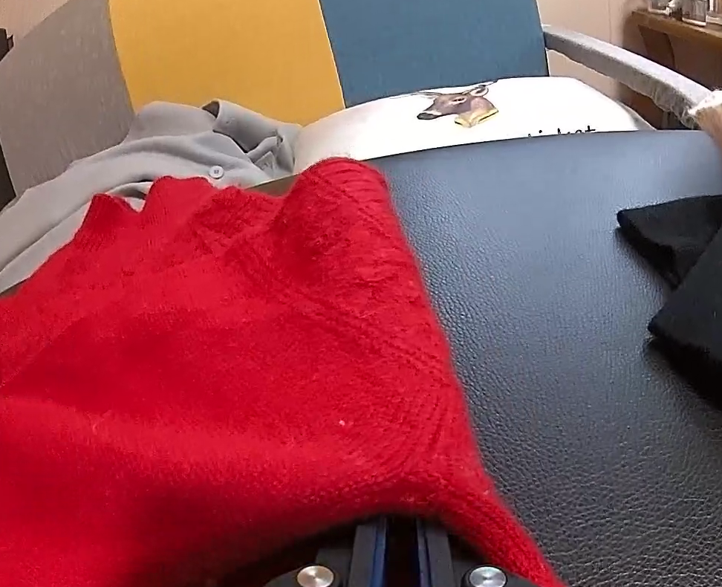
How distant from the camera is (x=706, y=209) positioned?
0.18 meters

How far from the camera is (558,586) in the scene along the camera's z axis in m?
0.08

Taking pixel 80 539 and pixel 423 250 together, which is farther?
pixel 423 250

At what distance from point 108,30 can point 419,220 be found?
0.82m

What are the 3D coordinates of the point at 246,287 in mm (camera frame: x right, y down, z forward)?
(-47, -3, 186)

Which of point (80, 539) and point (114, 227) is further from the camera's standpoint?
point (114, 227)

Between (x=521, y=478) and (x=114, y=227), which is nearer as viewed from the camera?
(x=521, y=478)

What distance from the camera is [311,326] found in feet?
0.51

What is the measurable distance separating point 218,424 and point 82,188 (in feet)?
2.17

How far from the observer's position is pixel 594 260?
186 mm

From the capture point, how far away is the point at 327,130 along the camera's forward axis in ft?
2.07

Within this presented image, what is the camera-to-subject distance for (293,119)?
0.77 m

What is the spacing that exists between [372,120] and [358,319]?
0.50 meters

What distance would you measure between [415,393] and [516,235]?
0.395 feet

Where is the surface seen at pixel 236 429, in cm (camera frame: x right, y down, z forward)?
(-3.6, 3.8, 12.3)

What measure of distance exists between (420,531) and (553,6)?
1221 millimetres

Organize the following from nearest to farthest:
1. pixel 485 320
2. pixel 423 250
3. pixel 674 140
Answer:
pixel 485 320
pixel 423 250
pixel 674 140

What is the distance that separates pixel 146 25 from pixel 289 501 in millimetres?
882

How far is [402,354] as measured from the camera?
0.14 m

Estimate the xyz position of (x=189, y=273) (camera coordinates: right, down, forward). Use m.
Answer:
(-0.083, -0.011, 0.210)

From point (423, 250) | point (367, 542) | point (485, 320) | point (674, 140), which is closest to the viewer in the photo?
point (367, 542)

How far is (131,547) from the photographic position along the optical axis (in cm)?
10.7

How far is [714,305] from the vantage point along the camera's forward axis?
12.9cm
